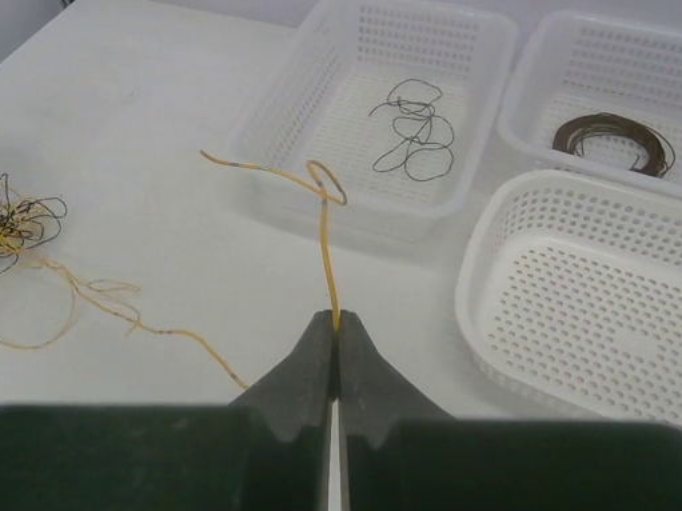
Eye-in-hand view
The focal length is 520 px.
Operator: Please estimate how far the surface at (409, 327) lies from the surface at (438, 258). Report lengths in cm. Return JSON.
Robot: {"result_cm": 9.7}
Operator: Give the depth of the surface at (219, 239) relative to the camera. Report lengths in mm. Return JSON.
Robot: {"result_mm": 633}
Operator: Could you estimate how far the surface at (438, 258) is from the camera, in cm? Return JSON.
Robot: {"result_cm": 60.7}
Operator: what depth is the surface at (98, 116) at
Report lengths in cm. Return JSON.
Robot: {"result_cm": 76.8}
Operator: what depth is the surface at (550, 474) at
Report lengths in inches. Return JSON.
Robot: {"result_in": 1.2}
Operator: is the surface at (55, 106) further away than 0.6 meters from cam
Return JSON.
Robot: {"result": true}
